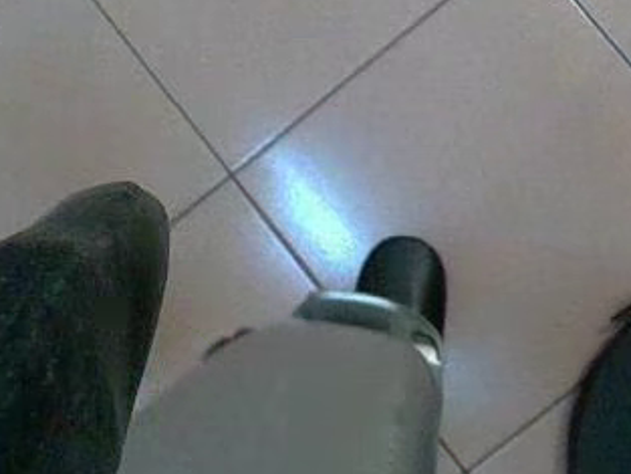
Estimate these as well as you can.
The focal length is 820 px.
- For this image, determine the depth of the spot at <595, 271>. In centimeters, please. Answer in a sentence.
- From the viewpoint of this photo, the spot at <595, 271> is 61.1 centimeters away.
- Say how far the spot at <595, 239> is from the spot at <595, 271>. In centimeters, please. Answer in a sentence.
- As the crow flies, the spot at <595, 239> to the spot at <595, 271> is 2.5 centimeters.
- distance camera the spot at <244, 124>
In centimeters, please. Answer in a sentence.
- The spot at <244, 124> has a depth from the camera of 65.1 centimeters.
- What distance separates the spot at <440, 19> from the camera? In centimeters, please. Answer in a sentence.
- The estimated depth of the spot at <440, 19> from the camera is 62.4 centimeters.
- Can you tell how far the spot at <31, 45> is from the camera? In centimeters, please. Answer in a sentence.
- The spot at <31, 45> has a depth from the camera of 67.8 centimeters.
